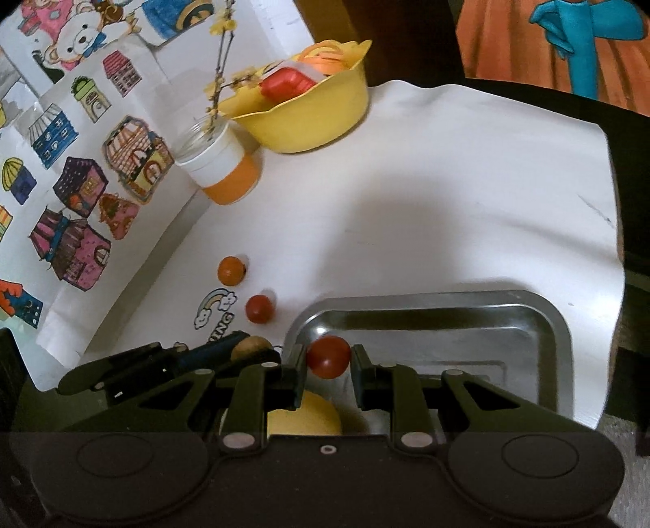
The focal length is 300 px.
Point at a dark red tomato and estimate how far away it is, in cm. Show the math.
Pixel: (328, 354)
Opposite edges: (328, 335), (328, 379)
Apparent size = 379 - 335 = 44 px
True size ≈ 2.0 cm
Depth = focal length · true size / apparent size = 300 · 2.0 / 44 = 13.6 cm
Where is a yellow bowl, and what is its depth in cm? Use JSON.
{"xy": [319, 116], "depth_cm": 31.4}
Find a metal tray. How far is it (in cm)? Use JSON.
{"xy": [511, 338], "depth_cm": 17.0}
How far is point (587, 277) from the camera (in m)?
0.166
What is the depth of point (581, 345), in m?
0.152
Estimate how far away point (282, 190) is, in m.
0.362
